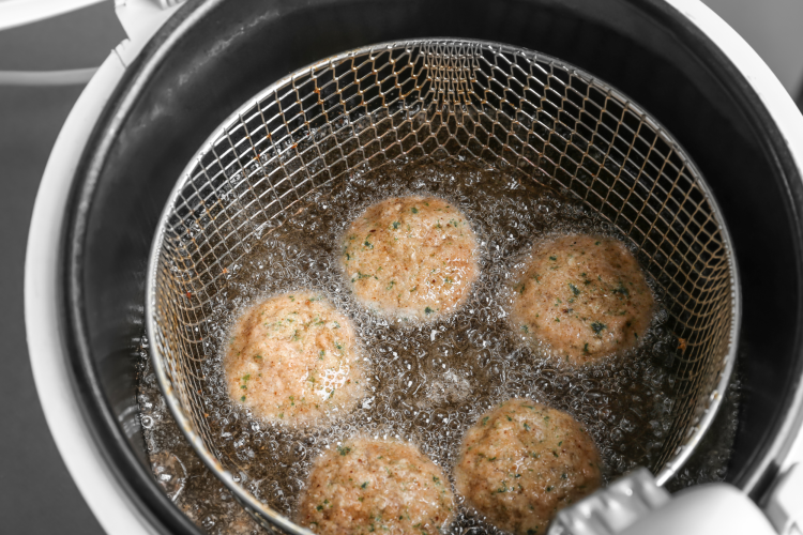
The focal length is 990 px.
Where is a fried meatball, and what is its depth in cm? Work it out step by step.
Location: (582, 297)
Edges: (514, 293), (653, 303)
Size in the image = sqrt((653 - 514)**2 + (303 - 293)**2) = 139 px
True size ~ 4.5 cm
Distance = focal length * true size / size in the image = 990 * 4.5 / 139 = 32.1 cm
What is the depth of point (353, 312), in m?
0.327
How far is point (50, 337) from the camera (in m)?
0.261
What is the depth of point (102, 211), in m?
0.274
